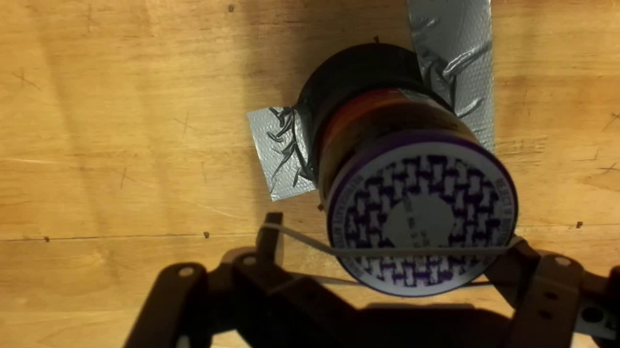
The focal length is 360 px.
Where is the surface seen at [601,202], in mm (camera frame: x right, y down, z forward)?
(214, 20, 262)

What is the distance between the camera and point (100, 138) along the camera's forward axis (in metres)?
0.26

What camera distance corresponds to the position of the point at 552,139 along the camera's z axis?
24.6 centimetres

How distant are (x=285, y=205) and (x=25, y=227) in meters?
0.21

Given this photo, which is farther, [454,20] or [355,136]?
[454,20]

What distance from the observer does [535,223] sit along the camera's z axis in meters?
0.27

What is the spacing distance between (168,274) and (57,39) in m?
0.21

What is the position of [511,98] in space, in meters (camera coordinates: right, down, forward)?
(0.133, -0.052, 0.236)

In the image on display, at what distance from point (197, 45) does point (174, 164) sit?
0.09 meters

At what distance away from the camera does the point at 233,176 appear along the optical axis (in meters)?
0.27

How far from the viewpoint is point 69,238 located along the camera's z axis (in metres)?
0.29

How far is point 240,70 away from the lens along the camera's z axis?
23.5 cm

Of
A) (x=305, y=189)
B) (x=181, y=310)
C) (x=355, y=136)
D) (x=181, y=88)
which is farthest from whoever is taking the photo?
(x=305, y=189)

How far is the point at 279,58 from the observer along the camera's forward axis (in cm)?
23.1

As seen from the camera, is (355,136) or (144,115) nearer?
(355,136)

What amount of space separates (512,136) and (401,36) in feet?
0.34

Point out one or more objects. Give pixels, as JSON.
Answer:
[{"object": "pale rubber band", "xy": [416, 252]}]

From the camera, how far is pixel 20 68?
0.24 metres
